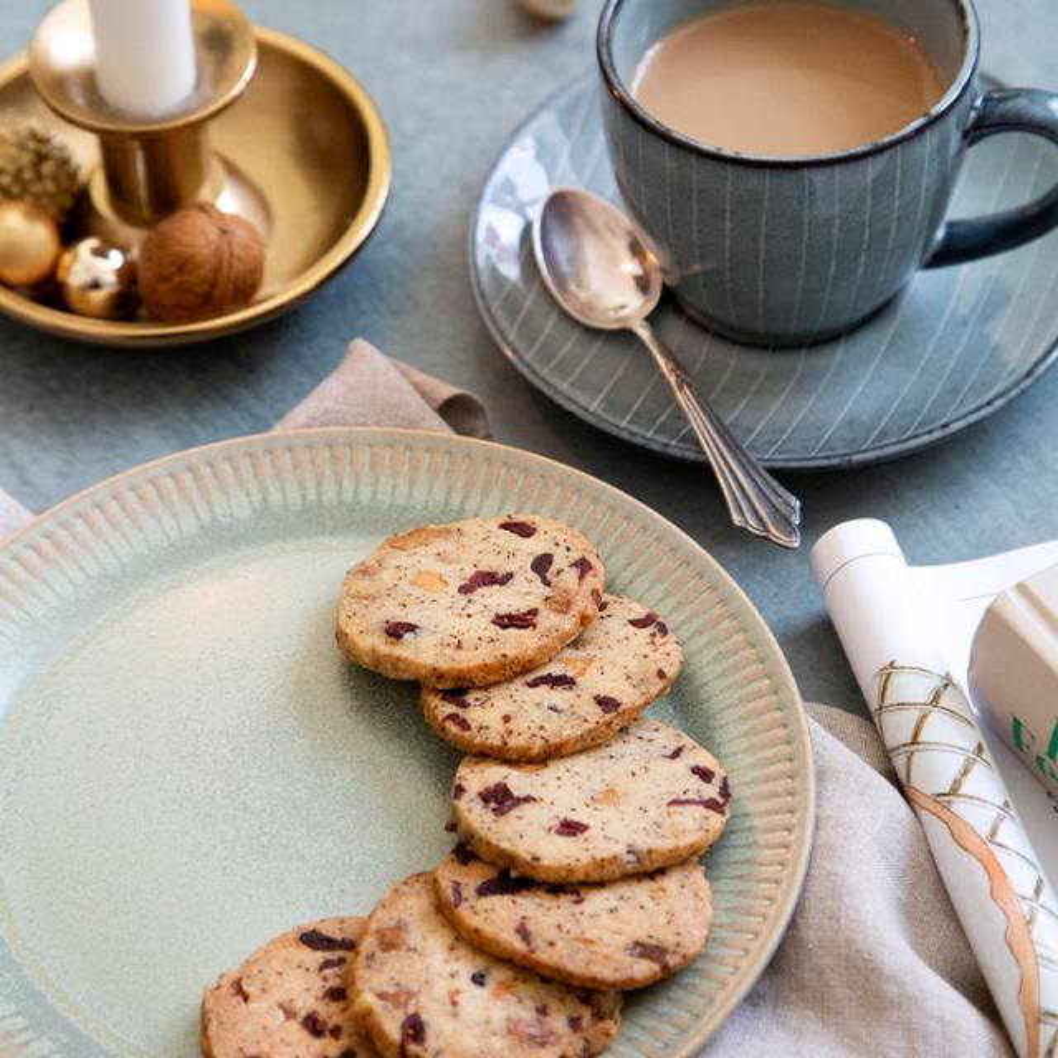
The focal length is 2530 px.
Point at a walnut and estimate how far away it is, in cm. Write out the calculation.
Location: (200, 265)
Edges: (139, 291), (262, 238)
Size in the image = sqrt((262 - 139)^2 + (291 - 238)^2) = 134 px
Real size ≈ 3.6 cm
Depth = focal length * real size / size in the image = 2530 * 3.6 / 134 = 68.0 cm
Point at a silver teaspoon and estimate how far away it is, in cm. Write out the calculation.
Location: (625, 300)
Edges: (549, 194), (791, 544)
Size in the image = sqrt((791 - 549)^2 + (544 - 194)^2) = 426 px
Real size ≈ 11.6 cm
Depth = focal length * real size / size in the image = 2530 * 11.6 / 426 = 68.9 cm
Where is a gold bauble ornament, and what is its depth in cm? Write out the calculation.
Location: (96, 280)
Edges: (68, 247), (128, 314)
Size in the image = sqrt((128 - 68)^2 + (314 - 247)^2) = 90 px
Real size ≈ 2.5 cm
Depth = focal length * real size / size in the image = 2530 * 2.5 / 90 = 70.3 cm
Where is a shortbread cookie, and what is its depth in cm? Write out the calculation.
Location: (594, 807)
Edges: (455, 820), (726, 794)
Size in the image = sqrt((726 - 455)^2 + (820 - 794)^2) = 272 px
Real size ≈ 6.0 cm
Depth = focal length * real size / size in the image = 2530 * 6.0 / 272 = 55.8 cm
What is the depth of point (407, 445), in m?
0.64
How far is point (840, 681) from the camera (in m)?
0.62
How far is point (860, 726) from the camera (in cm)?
60.8
